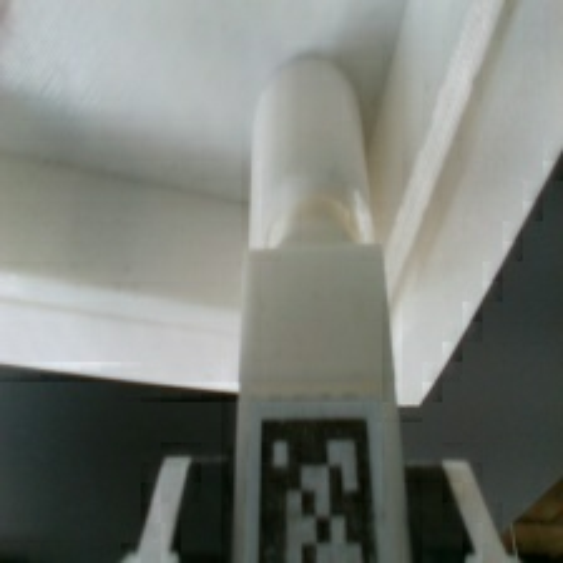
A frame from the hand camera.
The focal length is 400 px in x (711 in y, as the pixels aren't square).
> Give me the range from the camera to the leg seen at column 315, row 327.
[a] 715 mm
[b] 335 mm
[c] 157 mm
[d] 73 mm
[d] 73 mm
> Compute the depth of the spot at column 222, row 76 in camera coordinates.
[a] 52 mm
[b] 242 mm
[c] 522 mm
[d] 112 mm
[d] 112 mm
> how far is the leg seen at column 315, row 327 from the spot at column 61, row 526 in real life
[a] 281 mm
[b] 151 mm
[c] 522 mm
[a] 281 mm
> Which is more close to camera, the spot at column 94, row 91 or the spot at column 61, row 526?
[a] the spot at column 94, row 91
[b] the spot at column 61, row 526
[a] the spot at column 94, row 91
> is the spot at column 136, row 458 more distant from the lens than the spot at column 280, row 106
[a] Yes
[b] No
[a] Yes
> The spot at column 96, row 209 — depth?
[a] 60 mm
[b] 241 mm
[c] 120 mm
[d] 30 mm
[c] 120 mm
